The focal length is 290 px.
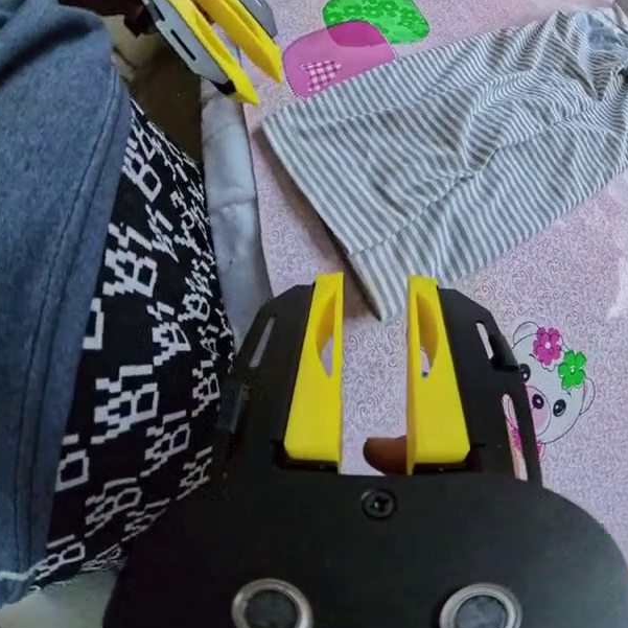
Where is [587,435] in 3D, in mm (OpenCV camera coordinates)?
(253, 130, 191)

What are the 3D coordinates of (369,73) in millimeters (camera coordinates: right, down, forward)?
(49, -258, 247)

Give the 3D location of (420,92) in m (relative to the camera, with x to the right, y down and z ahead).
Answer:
(0.104, -0.232, 0.238)

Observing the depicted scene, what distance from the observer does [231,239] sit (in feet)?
0.927

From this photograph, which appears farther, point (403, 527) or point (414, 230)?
point (414, 230)

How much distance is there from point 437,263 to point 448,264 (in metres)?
0.010

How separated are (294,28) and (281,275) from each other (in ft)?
1.123

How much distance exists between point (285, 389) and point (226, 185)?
0.271 metres

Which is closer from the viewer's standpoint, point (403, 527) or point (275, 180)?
point (403, 527)

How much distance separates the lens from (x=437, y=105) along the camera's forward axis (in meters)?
0.229

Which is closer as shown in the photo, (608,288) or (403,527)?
(403,527)

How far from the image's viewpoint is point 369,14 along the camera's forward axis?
0.256 metres

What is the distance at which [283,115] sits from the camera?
26.8cm

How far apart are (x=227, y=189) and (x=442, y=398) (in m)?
0.290

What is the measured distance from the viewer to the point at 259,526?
1.88 inches

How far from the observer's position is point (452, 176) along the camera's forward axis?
0.741 feet

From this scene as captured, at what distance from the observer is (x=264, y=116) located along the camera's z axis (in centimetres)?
27.4

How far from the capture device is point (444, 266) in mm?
229

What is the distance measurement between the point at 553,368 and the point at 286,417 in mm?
253

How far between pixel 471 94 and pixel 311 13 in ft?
0.873

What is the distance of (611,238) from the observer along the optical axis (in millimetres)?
188
